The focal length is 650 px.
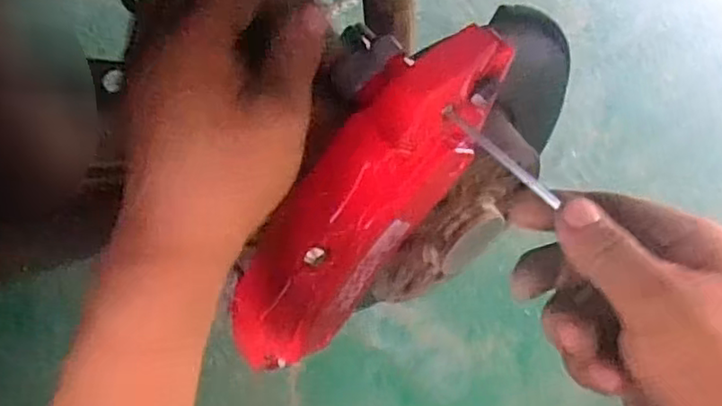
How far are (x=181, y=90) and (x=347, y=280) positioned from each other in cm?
14.6

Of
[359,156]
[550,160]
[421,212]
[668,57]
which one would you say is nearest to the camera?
[359,156]

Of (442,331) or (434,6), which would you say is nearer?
(442,331)

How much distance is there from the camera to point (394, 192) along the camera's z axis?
0.319 meters

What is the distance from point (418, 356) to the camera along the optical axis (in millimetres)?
728

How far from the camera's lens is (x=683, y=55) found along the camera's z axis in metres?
0.950

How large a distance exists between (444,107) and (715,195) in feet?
2.180

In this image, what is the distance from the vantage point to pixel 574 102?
0.900 meters

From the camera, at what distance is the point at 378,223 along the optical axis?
327mm

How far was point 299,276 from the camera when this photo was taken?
1.081 feet

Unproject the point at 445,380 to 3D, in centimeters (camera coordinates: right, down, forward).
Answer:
(9.3, 19.5, 71.1)

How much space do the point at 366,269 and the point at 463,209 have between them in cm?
10.2

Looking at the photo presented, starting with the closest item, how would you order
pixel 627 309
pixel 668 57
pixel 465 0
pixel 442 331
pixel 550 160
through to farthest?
pixel 627 309, pixel 442 331, pixel 550 160, pixel 668 57, pixel 465 0

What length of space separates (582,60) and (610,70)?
0.042 metres

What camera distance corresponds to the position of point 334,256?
32.8 cm

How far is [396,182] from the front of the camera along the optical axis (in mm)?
315

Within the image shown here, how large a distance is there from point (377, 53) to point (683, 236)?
169mm

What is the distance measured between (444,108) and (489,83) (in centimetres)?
3.2

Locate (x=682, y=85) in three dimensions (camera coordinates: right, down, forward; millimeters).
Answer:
(459, -167, 919)

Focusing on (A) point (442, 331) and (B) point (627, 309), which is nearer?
(B) point (627, 309)

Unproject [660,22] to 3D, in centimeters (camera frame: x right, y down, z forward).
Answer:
(45.7, -27.5, 98.4)

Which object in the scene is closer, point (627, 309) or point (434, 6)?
point (627, 309)

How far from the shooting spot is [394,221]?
0.332 m
